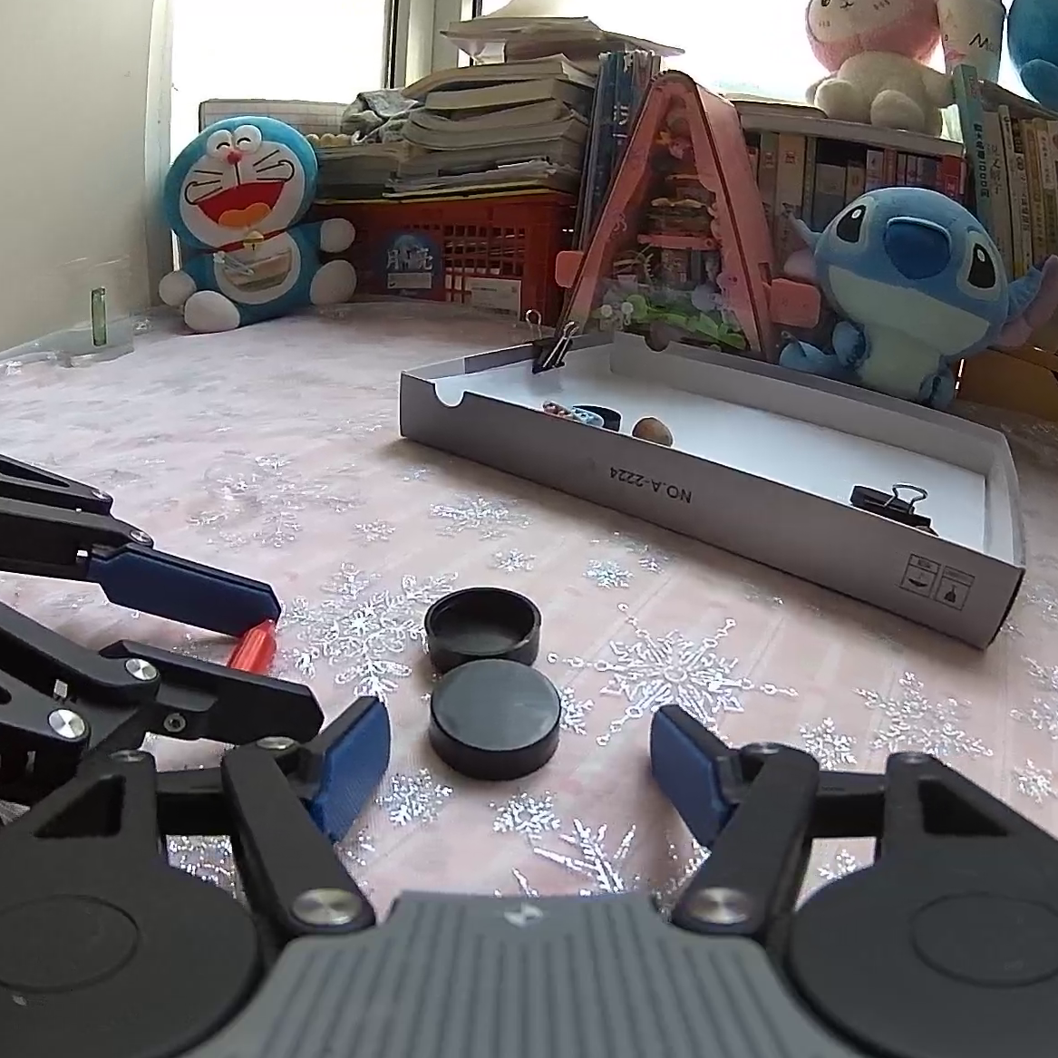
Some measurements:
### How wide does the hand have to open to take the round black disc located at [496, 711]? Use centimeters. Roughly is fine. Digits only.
3

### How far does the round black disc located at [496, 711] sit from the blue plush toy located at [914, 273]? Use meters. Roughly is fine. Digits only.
0.39

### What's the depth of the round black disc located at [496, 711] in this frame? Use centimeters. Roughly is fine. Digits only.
16

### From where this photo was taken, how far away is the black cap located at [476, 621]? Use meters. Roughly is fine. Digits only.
0.20

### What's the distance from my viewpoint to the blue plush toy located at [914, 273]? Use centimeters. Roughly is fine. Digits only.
36

